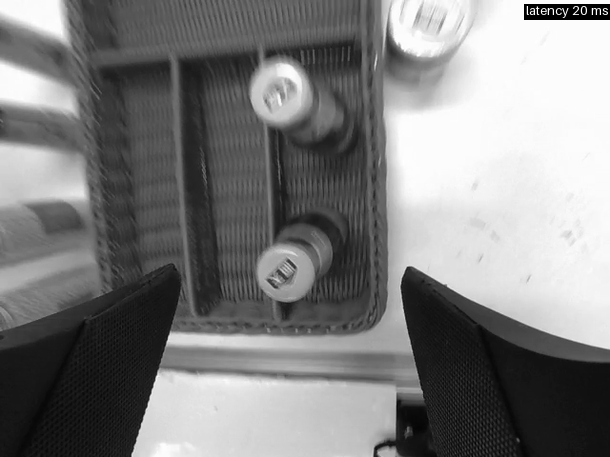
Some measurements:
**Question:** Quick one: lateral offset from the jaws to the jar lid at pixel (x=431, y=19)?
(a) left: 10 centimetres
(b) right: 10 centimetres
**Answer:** b

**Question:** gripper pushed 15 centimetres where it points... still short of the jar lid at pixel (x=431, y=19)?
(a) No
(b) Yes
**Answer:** b

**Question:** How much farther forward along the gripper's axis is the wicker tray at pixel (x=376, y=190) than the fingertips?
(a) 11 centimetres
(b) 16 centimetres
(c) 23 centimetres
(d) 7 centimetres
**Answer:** b

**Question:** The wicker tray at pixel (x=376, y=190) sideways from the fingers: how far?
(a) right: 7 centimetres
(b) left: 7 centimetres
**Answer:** a

